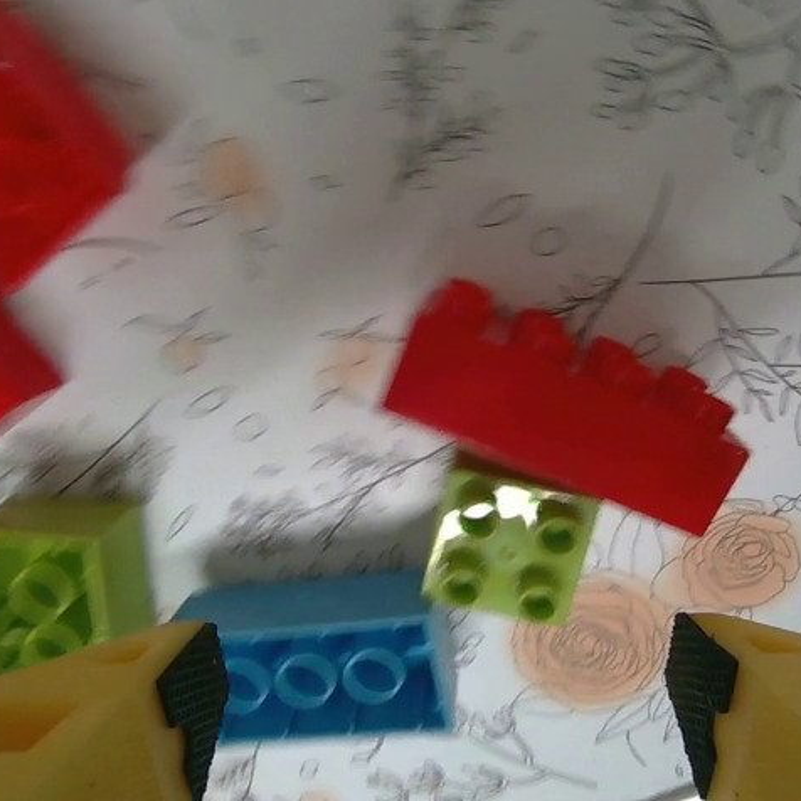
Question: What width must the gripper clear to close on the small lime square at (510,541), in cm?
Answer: 3.1 cm

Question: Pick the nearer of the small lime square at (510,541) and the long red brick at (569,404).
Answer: the long red brick

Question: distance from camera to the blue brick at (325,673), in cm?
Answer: 14.8 cm

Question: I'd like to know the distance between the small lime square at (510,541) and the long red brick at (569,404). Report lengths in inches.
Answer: 1.4 in

